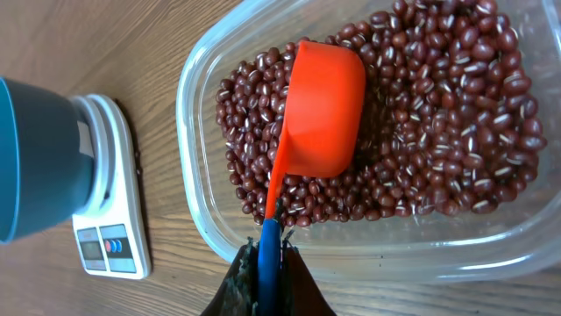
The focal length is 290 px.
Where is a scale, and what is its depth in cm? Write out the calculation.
Pixel: (108, 225)
Edge pixels: (89, 95), (116, 276)
Apparent span = sqrt((116 - 89)^2 + (276 - 95)^2) = 183 px
Physical span: about 21.2 cm
Depth = focal length * physical span / apparent span = 290 * 21.2 / 183 = 33.6 cm
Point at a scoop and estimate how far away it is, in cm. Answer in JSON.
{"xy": [328, 79], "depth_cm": 11.2}
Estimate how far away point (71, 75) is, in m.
0.44
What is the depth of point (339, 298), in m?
0.18
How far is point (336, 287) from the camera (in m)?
0.18
